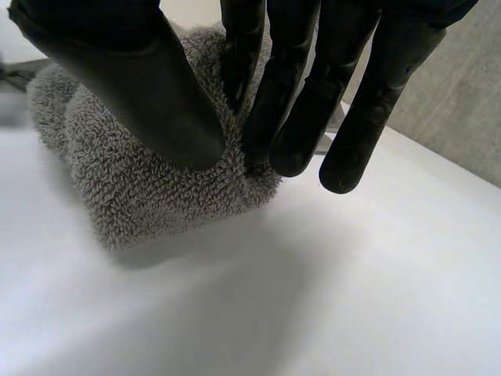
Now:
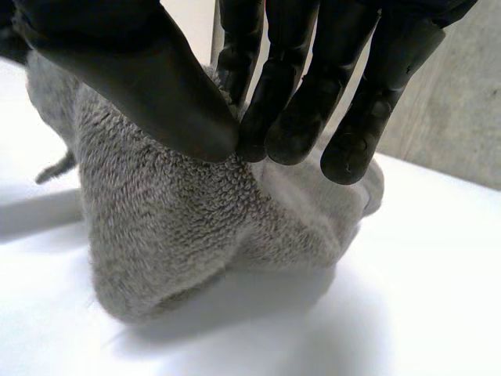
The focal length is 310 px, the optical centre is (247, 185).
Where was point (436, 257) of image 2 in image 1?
[433, 239]
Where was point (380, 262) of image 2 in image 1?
[376, 232]
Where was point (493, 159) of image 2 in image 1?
out of view
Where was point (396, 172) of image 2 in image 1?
[406, 151]
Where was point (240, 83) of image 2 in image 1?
on the gripper
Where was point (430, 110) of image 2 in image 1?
[458, 92]
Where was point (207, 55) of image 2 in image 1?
out of view
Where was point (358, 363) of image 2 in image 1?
[337, 323]
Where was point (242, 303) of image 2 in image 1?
[226, 242]
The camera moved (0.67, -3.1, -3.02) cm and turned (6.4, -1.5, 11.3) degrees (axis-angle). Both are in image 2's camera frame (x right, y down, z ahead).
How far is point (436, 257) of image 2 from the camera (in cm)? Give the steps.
Same point in image 1: (433, 239)
Lens distortion: small
Without the rotation = (433, 239) rotated by (-6.4, 1.5, -11.3) degrees = (459, 236)
Parallax in x = 459 - 436 = 23 px
Pixels from centre = 459 - 247 = 212 px
Depth = (focal length · move right - pixels from centre · move ahead) / parallax = (310 · 0.67 - 212 · (-3.02)) / 23 = (207.7 - (-640.24)) / 23 = 847.94 / 23 = 36.9 cm
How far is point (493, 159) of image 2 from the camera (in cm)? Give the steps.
Same point in image 1: out of view, so can't triangulate
Depth ≈ 52.1 cm
